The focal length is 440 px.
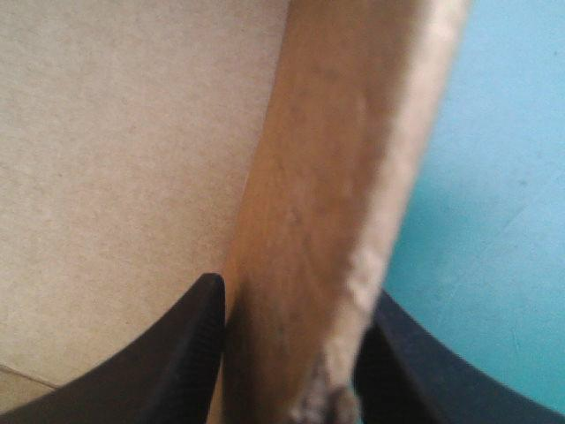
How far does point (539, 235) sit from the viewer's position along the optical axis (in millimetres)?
148

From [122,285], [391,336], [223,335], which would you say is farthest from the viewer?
[122,285]

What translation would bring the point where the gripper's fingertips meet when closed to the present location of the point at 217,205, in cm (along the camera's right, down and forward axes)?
(-2.4, -2.7, 3.2)

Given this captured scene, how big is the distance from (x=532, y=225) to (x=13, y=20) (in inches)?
7.46

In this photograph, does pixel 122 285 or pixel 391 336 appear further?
pixel 122 285

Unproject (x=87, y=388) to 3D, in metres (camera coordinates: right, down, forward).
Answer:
(-0.030, 0.030, 0.067)

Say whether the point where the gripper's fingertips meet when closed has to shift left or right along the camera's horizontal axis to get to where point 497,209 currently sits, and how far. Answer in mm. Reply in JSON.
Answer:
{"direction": "right", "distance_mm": 71}

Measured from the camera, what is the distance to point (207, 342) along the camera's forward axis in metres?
0.099

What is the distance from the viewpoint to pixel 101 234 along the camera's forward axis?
0.164 meters

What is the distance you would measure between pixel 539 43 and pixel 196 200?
0.399ft

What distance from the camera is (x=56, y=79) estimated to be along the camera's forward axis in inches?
6.05

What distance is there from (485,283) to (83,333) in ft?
0.503

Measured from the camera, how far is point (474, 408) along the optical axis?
0.208 ft

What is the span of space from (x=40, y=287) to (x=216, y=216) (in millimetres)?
79

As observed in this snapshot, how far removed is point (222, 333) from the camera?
117 millimetres

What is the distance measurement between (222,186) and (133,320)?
65mm

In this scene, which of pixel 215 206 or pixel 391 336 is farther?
pixel 215 206

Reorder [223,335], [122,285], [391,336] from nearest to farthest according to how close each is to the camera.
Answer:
[391,336], [223,335], [122,285]

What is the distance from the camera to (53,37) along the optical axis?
0.493 feet

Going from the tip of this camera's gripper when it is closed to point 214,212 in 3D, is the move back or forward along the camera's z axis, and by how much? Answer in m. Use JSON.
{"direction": "forward", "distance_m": 0.033}

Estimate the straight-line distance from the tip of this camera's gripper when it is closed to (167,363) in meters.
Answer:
0.051

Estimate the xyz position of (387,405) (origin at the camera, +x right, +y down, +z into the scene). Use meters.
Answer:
(0.020, 0.041, 0.084)

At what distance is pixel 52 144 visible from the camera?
0.159m

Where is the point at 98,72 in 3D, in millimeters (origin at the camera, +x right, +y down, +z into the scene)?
(-63, -41, 151)

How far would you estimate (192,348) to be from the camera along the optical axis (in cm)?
8.5

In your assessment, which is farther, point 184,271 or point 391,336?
point 184,271

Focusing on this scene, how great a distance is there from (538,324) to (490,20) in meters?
0.104
